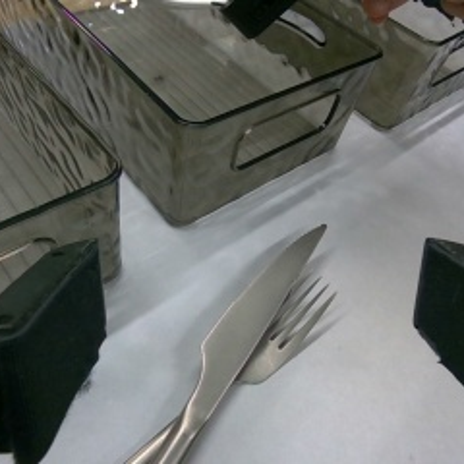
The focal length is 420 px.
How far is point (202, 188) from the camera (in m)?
0.230
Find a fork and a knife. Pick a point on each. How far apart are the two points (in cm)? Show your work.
Fork: at (277, 347), depth ≈ 20.9 cm
Knife: at (234, 335), depth ≈ 19.3 cm
Gap in the image plane ≈ 2.4 cm
Depth gap = 20.9 - 19.3 = 1.6 cm
Straight-line distance = sqrt(gap in the image plane^2 + depth gap^2) = sqrt(2.4^2 + 1.6^2) = 2.9 cm
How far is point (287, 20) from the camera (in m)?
0.302
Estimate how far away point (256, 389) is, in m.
0.196
